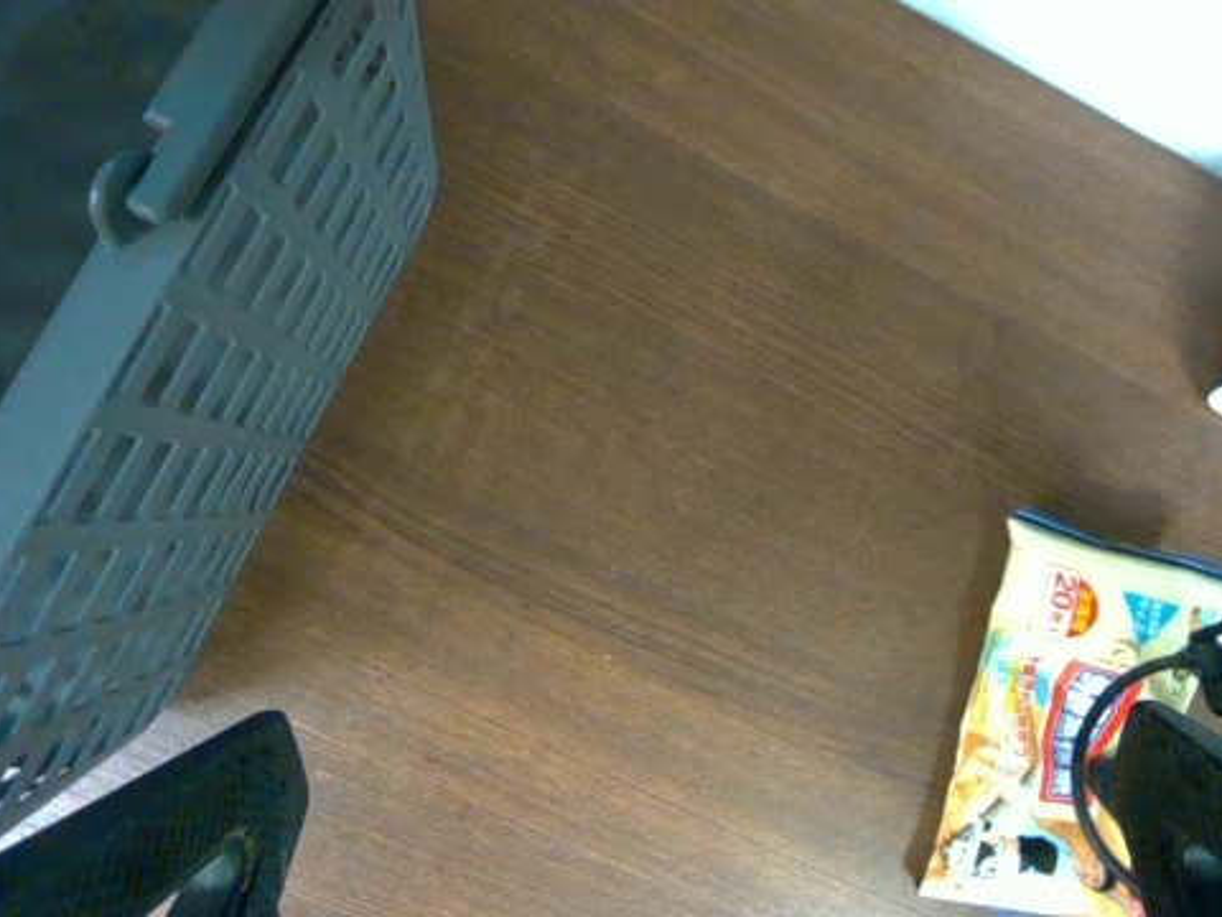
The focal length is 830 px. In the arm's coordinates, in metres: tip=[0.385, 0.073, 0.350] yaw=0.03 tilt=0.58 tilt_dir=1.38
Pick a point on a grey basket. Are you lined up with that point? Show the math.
Grey basket: at (110, 497)
Spot straight below the gripper: (620, 593)
Error right in the image: about -0.154 m
Error up in the image: about 0.037 m
Image right, in the arm's axes = (cos(yaw), sin(yaw)) = (cos(0.03), sin(0.03)) = (1.000, 0.030)
Image up, in the arm's axes = (-sin(yaw), cos(yaw)) = (-0.030, 1.000)
Move = error right * image right + error up * image up = -0.154 * (1.000, 0.030) + 0.037 * (-0.030, 1.000) = (-0.155, 0.032) m
Goal = tip + move = (0.385, 0.073) + (-0.155, 0.032) = (0.230, 0.105) m
Distance to move = sqrt((-0.155)^2 + 0.032^2) = 0.158 m
Lined up (within 0.02 m)? 0.158 >= 0.02, so no
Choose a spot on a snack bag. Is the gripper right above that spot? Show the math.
Snack bag: at (1101, 610)
Spot straight below the gripper: (620, 593)
Error right in the image: about 0.262 m
Error up in the image: about -0.008 m
Image right, in the arm's axes = (cos(yaw), sin(yaw)) = (cos(0.03), sin(0.03)) = (1.000, 0.030)
Image up, in the arm's axes = (-sin(yaw), cos(yaw)) = (-0.030, 1.000)
Move = error right * image right + error up * image up = 0.262 * (1.000, 0.030) + (-0.008) * (-0.030, 1.000) = (0.262, 0.000) m
Goal = tip + move = (0.385, 0.073) + (0.262, 0.000) = (0.647, 0.073) m
Distance to move = sqrt(0.262^2 + 0.000^2) = 0.262 m
Lined up (within 0.02 m)? 0.262 >= 0.02, so no
